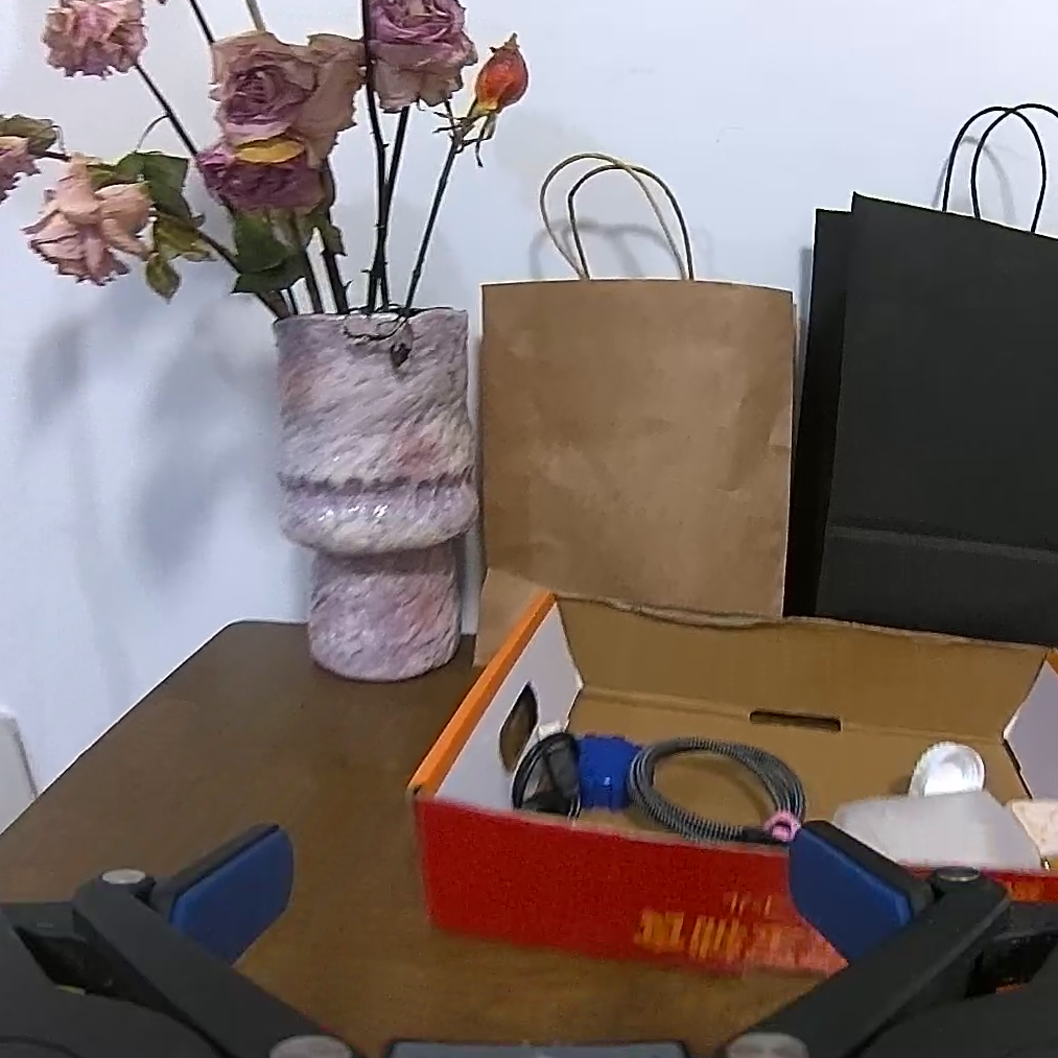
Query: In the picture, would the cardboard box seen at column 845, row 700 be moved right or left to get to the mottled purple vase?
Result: left
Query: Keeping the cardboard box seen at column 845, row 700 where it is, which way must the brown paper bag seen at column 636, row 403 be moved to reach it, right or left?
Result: right
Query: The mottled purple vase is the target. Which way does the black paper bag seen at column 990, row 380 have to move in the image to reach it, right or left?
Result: left
